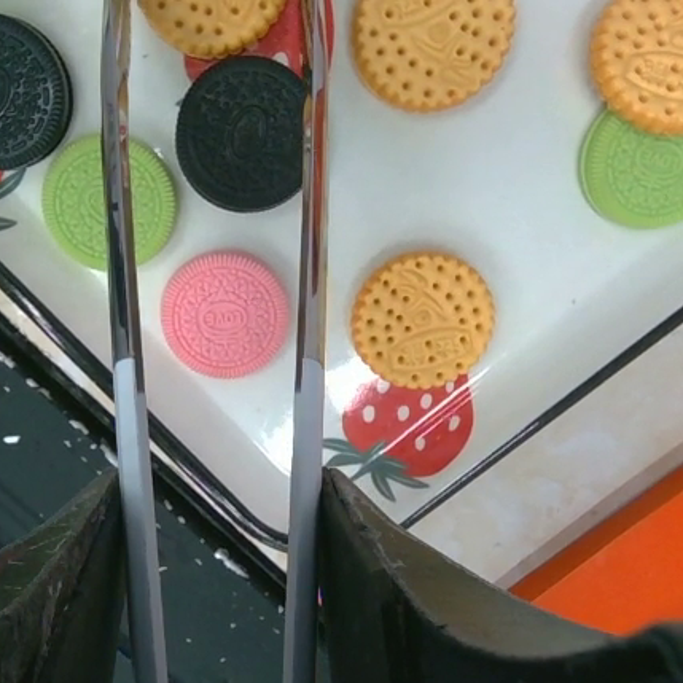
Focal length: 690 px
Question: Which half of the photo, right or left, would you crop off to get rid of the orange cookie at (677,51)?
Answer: Right

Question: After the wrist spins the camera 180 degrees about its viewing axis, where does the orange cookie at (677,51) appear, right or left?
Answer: Left

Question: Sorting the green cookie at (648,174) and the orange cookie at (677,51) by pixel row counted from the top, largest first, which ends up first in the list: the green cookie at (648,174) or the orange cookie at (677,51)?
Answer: The green cookie

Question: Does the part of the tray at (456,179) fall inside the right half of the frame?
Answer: Yes

